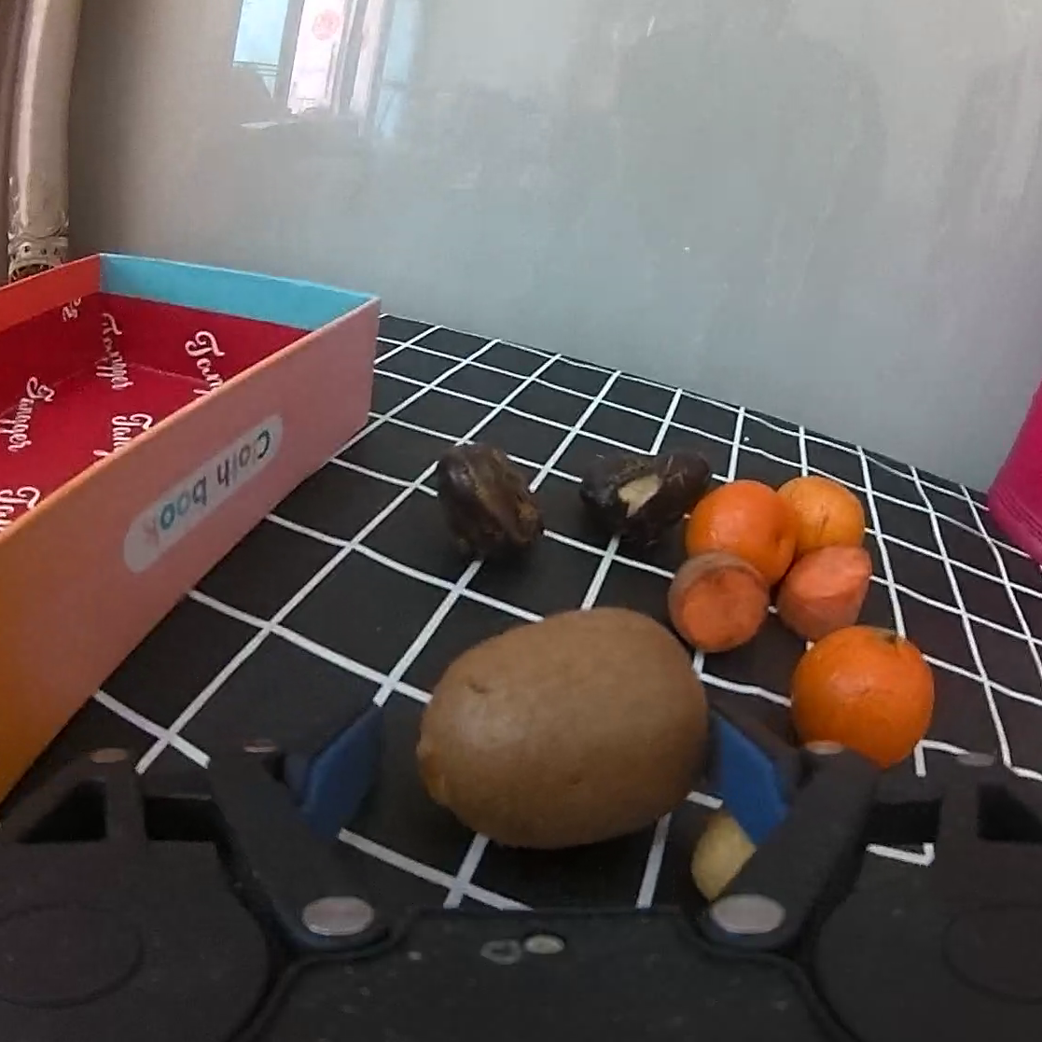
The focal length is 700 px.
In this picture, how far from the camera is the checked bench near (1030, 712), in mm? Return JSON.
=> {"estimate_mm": 216}
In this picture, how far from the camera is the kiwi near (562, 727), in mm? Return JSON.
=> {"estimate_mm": 124}
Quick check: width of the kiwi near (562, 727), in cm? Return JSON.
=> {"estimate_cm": 5.8}
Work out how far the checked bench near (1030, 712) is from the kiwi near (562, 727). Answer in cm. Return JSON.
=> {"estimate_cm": 20.7}
